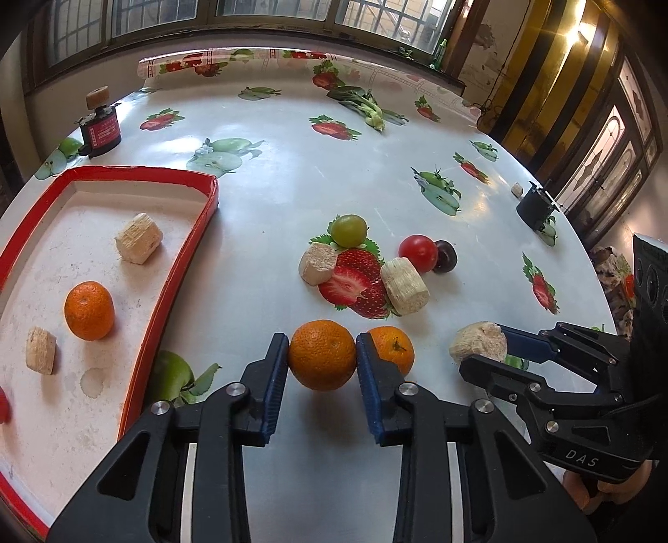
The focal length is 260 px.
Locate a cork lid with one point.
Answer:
(98, 97)

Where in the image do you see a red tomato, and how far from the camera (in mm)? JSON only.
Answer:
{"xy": [418, 253], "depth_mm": 184}

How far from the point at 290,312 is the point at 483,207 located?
31.7 cm

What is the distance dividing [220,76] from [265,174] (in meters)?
0.39

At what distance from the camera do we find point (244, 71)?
1.329 feet

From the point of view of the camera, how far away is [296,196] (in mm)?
227

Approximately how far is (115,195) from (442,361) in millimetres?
320

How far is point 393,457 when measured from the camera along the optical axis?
120 mm

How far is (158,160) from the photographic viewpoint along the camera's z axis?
8.93 inches

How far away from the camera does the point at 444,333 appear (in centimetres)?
17.6

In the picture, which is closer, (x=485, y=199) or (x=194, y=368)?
(x=194, y=368)

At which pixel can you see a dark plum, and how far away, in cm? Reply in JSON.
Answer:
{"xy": [445, 262], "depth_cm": 19.8}

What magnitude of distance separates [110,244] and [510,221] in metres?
0.49

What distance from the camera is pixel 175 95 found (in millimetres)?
351

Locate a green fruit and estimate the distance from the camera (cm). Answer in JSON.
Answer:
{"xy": [349, 230], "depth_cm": 19.0}

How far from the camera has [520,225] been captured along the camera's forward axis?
319 mm

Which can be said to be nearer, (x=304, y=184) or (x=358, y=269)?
(x=358, y=269)

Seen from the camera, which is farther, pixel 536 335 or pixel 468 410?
pixel 536 335

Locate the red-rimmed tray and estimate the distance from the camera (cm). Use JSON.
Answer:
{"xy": [184, 259], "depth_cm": 14.1}

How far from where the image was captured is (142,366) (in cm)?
9.7

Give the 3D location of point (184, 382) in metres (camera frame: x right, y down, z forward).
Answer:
(-0.077, 0.061, 0.122)

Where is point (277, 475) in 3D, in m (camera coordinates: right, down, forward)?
(-0.023, 0.107, 0.104)

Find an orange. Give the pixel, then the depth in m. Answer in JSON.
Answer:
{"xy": [322, 355], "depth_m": 0.108}
